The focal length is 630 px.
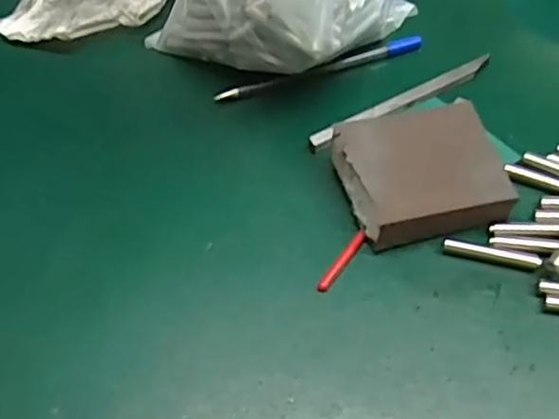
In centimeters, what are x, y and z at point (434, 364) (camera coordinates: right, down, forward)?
(7.3, 7.3, 29.3)

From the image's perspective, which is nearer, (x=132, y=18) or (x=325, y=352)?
(x=325, y=352)

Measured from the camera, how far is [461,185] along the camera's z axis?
0.321m

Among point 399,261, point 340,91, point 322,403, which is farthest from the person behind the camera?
point 340,91

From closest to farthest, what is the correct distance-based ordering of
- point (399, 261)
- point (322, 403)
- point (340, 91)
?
1. point (322, 403)
2. point (399, 261)
3. point (340, 91)

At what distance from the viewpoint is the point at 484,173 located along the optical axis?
32.4cm

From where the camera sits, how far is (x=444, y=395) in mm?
284

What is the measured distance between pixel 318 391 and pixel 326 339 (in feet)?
0.086

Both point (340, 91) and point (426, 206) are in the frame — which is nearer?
point (426, 206)

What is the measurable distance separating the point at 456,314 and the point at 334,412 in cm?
7.7

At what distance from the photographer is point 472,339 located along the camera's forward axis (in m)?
0.299

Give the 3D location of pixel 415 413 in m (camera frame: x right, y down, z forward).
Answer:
(0.061, 0.092, 0.281)

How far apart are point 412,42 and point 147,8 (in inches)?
7.42

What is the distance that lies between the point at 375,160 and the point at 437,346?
0.100 metres

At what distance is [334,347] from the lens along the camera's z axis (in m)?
0.303

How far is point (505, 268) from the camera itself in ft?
1.050

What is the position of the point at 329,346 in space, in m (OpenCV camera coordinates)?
(0.024, 0.067, 0.304)

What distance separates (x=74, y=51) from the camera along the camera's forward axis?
0.449 meters

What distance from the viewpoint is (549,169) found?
0.348 metres

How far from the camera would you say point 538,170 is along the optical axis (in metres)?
0.349

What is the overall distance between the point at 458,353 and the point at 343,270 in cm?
7.0

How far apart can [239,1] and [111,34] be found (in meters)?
0.126
